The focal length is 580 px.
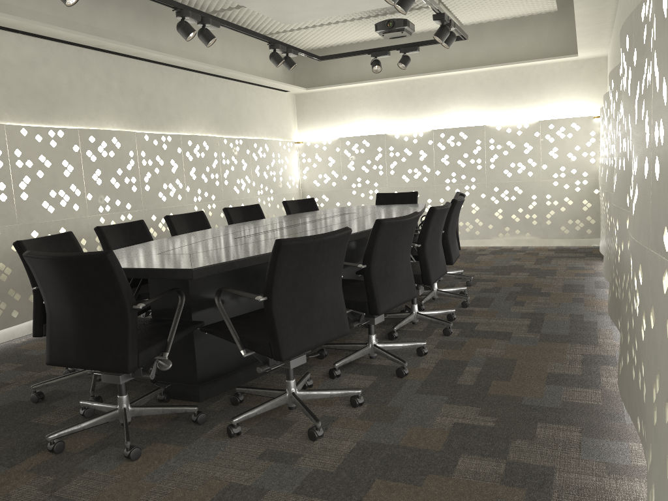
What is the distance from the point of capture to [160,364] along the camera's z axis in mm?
2309

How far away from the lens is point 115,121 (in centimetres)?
469

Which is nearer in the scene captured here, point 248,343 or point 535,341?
point 248,343

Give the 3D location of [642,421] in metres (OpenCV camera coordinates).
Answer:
(0.90, 0.50, 1.69)

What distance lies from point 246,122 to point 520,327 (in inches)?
164

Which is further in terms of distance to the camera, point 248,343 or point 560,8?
point 560,8

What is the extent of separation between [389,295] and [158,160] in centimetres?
320

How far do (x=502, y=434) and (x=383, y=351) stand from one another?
0.85 m

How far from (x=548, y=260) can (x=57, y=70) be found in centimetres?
458

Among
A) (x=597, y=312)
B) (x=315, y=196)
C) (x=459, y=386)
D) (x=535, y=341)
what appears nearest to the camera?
(x=459, y=386)

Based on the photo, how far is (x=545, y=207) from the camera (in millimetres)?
6428

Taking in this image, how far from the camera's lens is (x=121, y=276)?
79.2 inches

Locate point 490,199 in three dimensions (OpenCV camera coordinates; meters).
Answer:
(1.80, -0.59, 6.65)

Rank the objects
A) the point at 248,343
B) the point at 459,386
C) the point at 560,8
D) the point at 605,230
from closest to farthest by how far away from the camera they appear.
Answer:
the point at 248,343 → the point at 459,386 → the point at 605,230 → the point at 560,8

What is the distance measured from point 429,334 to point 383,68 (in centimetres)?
456

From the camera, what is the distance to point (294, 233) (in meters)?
3.19

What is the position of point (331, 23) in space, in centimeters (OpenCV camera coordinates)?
(-3, -234, 598)

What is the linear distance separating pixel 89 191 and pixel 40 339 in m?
1.18

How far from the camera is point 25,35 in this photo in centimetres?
394

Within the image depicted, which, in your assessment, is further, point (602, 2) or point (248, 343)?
point (602, 2)

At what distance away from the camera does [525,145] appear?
6548mm

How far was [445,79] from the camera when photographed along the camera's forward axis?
6793 mm

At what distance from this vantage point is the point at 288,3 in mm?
4006
